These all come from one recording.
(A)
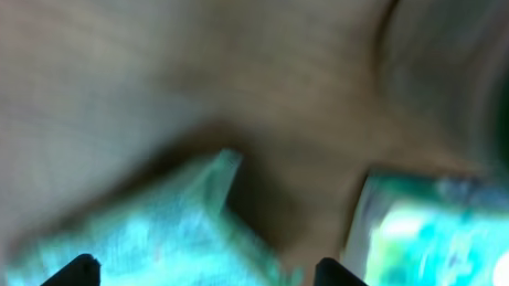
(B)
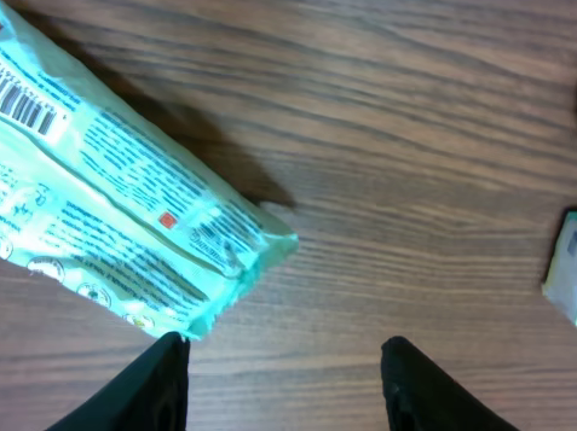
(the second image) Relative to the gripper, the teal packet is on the left.
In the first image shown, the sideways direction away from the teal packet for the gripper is left.
